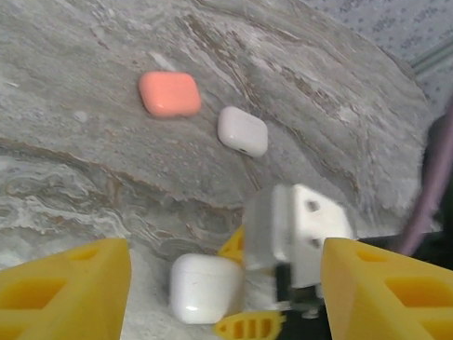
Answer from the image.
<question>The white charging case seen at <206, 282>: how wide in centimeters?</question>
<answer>5.1 cm</answer>
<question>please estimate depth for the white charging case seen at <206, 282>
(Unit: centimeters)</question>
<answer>24.6 cm</answer>
